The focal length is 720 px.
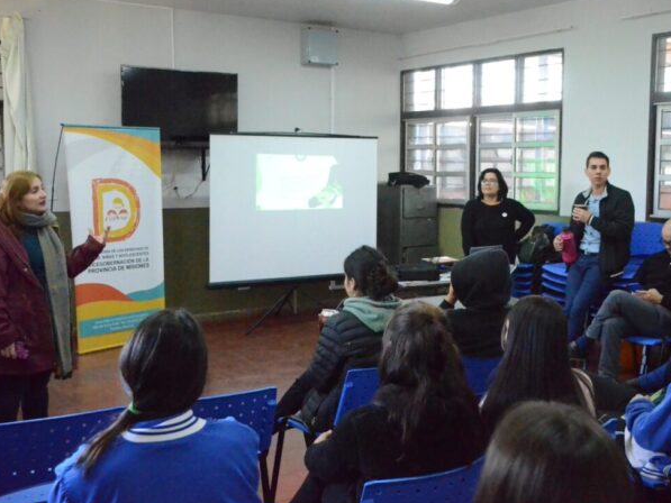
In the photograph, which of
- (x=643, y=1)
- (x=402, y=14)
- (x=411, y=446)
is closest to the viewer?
(x=411, y=446)

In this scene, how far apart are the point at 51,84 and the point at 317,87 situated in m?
2.67

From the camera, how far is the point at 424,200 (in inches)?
300

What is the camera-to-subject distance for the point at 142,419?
57.2 inches

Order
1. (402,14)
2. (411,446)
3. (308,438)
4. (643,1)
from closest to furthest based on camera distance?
(411,446) < (308,438) < (643,1) < (402,14)

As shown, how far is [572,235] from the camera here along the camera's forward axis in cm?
530

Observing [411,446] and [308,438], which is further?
[308,438]

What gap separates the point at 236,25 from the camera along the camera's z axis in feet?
23.4

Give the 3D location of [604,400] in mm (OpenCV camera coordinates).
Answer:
(967, 536, 2546)

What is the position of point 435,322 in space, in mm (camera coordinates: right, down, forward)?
(268, 191, 1913)

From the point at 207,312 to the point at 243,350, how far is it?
4.36 ft

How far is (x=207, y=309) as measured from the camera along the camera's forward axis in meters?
7.05

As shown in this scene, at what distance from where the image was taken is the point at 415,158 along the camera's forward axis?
833 centimetres

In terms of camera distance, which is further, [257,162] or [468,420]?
[257,162]

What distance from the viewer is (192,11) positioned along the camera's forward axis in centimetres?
687

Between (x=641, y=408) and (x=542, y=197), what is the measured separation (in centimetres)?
464

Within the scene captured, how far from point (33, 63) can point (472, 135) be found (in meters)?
4.23

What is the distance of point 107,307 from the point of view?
234 inches

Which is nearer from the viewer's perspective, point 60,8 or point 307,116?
point 60,8

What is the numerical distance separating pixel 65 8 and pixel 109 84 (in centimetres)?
71

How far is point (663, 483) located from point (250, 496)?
1.53 metres

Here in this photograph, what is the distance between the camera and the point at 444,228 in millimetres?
7847

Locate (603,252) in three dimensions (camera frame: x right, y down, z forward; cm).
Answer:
(193, 0, 510)
